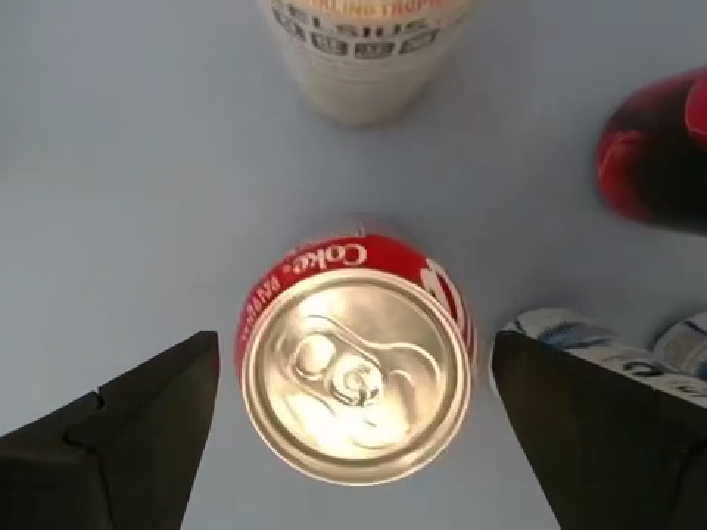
farther object (the point at x=454, y=507 | the red Coke can at x=352, y=374)	the point at x=454, y=507
the point at x=472, y=171 vs the point at x=31, y=443 nearer	the point at x=31, y=443
the point at x=622, y=74 distance from viewpoint	21.8 cm
point-to-point distance the point at x=662, y=159–the red Coke can at x=352, y=374	14.4 cm
the point at x=161, y=255 distance from viewpoint	22.2 cm
distance from camera to the point at x=394, y=270	10.4 cm
